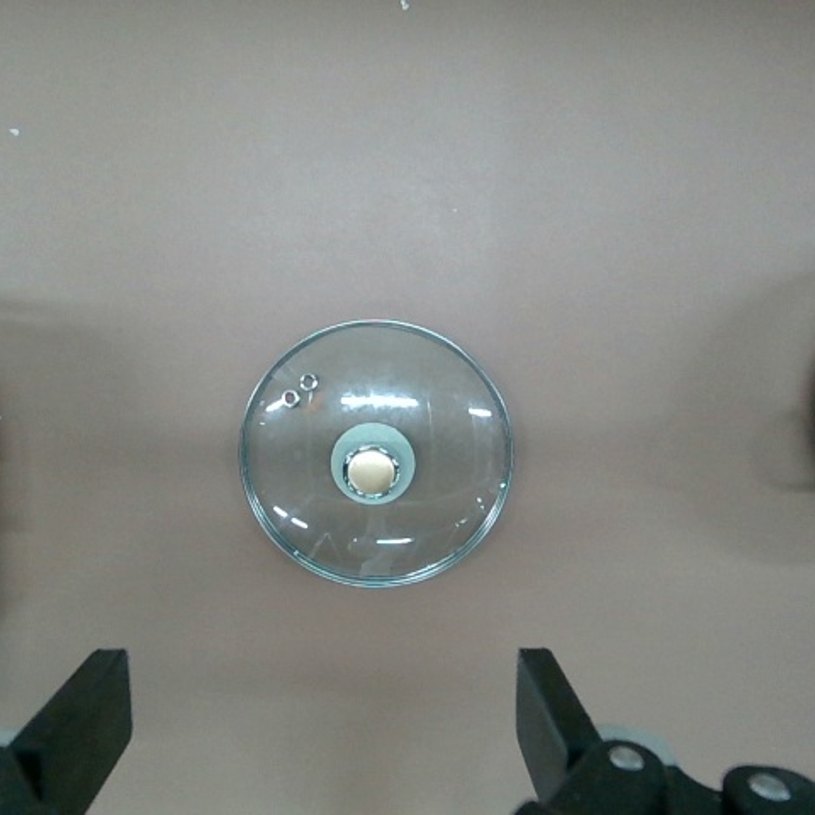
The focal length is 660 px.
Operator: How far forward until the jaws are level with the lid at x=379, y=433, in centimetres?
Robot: 39.0cm.
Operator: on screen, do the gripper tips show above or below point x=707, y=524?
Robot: Below.
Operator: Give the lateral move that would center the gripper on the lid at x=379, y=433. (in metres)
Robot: Right 0.020m.
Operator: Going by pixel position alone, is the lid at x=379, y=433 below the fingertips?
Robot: No.
